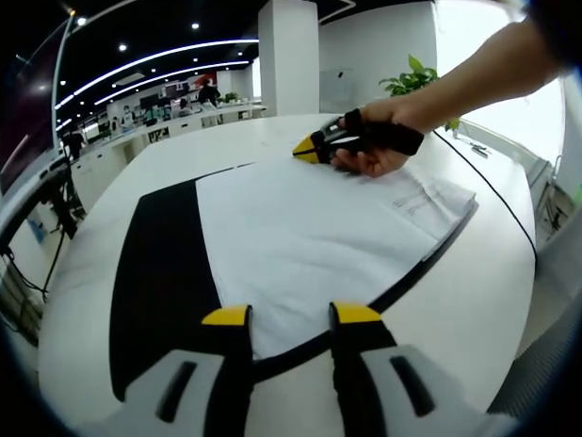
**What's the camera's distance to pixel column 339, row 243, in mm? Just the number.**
169

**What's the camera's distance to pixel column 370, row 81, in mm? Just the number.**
2262

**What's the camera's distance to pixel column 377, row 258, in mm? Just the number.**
151

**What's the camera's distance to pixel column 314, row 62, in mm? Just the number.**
2301

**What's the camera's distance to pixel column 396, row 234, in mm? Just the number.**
171

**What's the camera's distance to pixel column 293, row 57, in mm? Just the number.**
2146

